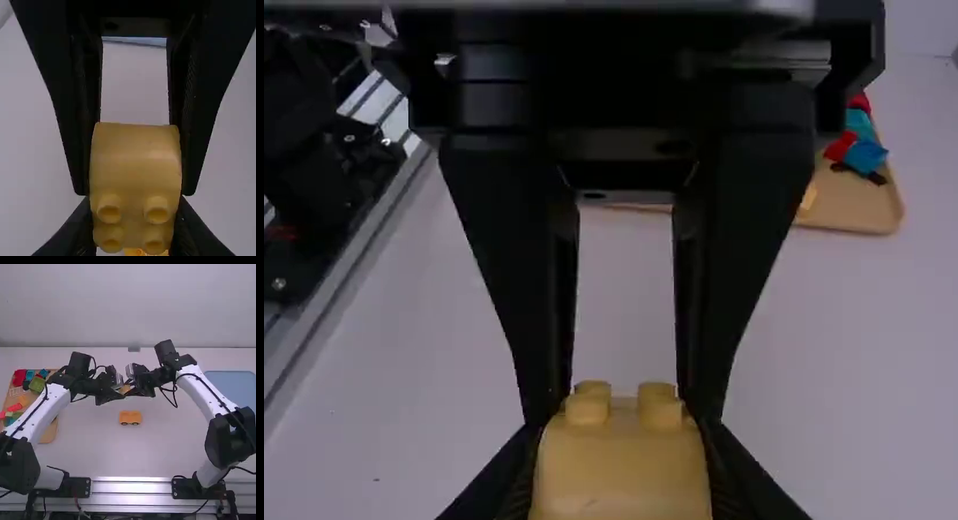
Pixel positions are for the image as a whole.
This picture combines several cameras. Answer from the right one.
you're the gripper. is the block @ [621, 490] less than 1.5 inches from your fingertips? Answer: Yes.
